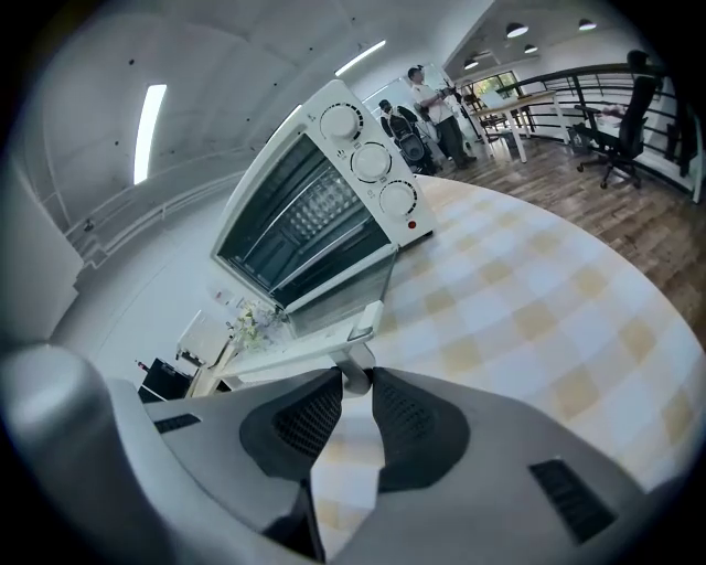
how much farther is the spot at 206,326 compared to the spot at 376,432
Answer in centimeters.
72.7
hey which is further back, the spot at 238,304 or the spot at 233,198
spot at 238,304
For the log: distance between the spot at 475,319 and the spot at 233,198? Answer in centimeters.
37.2
Please compare the spot at 359,237 and the spot at 475,319 and say which is nearer to the camera.
spot at 475,319
Give me the range from the camera to the spot at 365,266. Answer in centimeters.
31.1
Any idea how far the spot at 365,266 is from the spot at 206,326? Answer in centimeters.
120.8
